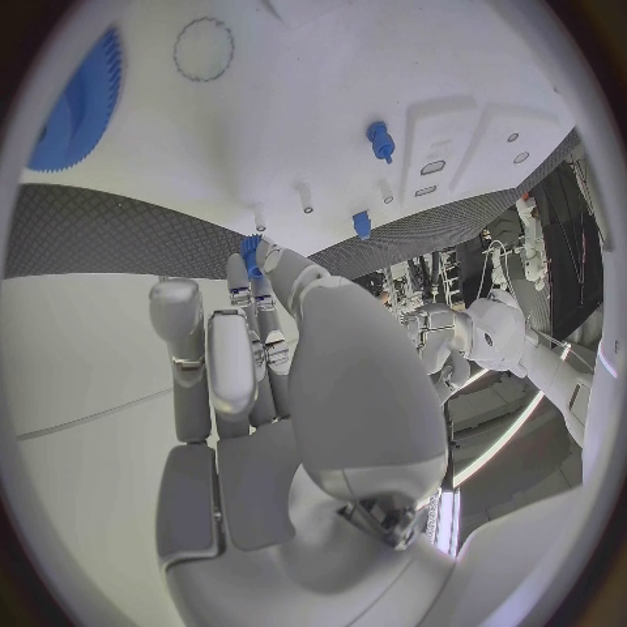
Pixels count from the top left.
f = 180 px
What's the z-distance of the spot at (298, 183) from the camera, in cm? I'd say 12.4 centimeters.
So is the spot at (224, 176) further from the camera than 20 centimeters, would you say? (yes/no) No
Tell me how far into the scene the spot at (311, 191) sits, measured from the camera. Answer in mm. The camera is 138 millimeters from the spot at (311, 191).
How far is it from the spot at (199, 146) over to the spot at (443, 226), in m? Looks like 0.411 meters.
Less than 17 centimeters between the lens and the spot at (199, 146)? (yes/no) Yes
